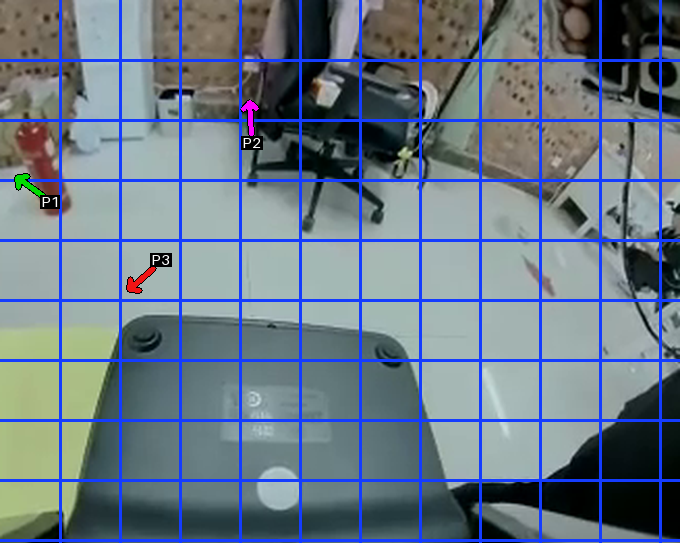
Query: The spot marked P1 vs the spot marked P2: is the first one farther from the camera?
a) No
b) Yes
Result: a
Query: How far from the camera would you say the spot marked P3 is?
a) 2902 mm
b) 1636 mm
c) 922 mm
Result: c
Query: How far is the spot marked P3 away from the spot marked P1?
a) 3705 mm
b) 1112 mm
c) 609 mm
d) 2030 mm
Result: b
